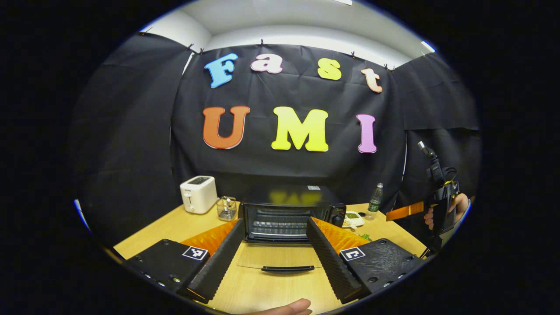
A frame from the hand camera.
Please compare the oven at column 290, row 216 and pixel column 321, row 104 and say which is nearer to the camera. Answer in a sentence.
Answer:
Weighing the oven at column 290, row 216 against pixel column 321, row 104 for camera distance, the nearer is the oven at column 290, row 216.
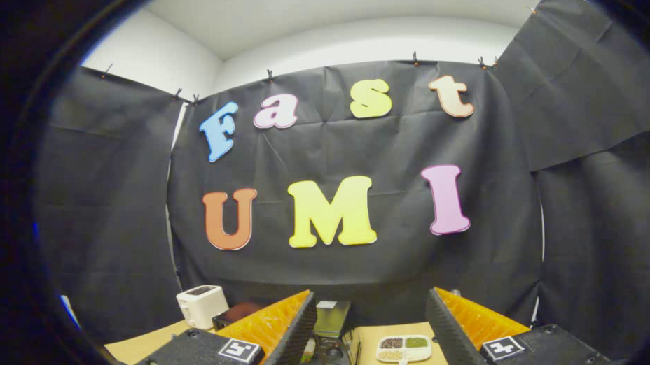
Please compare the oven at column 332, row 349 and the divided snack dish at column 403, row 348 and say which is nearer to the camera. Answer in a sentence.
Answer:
Weighing the oven at column 332, row 349 against the divided snack dish at column 403, row 348 for camera distance, the nearer is the oven.
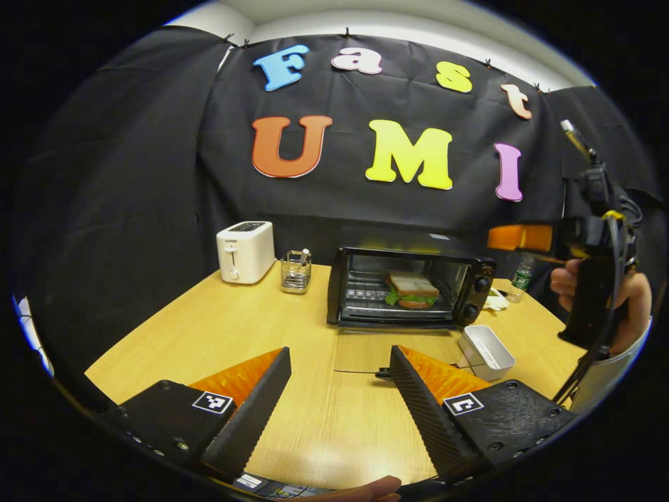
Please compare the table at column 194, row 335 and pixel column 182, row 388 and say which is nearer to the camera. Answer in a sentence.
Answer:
Weighing the table at column 194, row 335 against pixel column 182, row 388 for camera distance, the nearer is pixel column 182, row 388.
